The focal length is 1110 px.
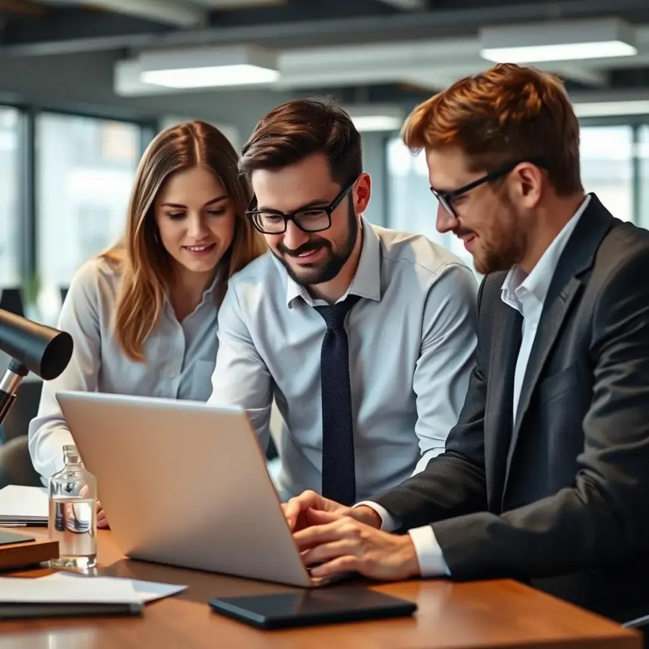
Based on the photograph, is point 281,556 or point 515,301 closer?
point 281,556

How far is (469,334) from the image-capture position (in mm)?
2396

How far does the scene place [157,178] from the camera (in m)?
2.66

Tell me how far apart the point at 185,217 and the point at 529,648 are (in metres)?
1.56

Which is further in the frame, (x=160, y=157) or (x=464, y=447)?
(x=160, y=157)

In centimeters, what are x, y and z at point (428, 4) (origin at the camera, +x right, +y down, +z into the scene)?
(65, -199, 688)

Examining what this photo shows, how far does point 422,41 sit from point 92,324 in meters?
5.85

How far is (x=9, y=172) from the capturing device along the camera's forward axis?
8.90 metres

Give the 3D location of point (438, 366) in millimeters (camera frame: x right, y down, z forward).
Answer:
(246, 91, 2379)

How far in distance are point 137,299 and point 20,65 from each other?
6.59 m

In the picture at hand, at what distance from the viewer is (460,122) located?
1.85m

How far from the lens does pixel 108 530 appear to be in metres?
2.06

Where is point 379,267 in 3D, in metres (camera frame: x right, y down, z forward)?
(0.12, -0.13, 2.49)

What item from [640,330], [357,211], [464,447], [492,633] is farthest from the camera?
[357,211]

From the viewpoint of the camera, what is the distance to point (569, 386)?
1776 millimetres

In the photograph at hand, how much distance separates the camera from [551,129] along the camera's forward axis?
187 cm

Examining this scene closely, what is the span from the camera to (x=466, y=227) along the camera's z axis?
1888mm

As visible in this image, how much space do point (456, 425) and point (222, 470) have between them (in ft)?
2.20

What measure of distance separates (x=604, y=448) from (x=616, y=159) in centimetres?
1070

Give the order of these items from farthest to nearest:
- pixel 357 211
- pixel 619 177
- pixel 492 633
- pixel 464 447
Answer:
pixel 619 177
pixel 357 211
pixel 464 447
pixel 492 633

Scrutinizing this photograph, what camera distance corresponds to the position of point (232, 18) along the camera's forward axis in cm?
767

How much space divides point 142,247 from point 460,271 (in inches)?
31.2

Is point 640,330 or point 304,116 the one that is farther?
point 304,116
